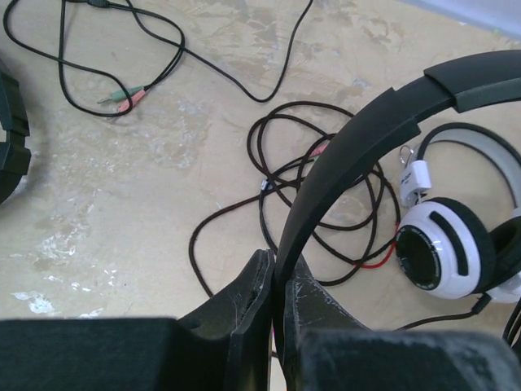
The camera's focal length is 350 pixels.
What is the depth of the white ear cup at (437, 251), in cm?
32.3
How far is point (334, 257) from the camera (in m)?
0.377
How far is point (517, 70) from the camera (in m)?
0.078
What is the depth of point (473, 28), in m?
0.492
